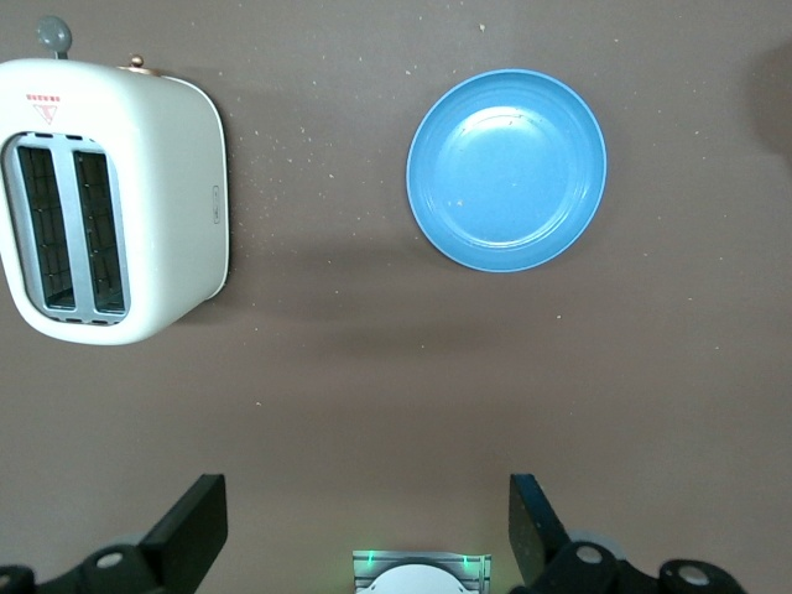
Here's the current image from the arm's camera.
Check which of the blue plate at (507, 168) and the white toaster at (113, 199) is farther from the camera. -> The blue plate.
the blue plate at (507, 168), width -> Around 200 millimetres.
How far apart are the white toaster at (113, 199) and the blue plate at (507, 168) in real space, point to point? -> Around 358 millimetres.
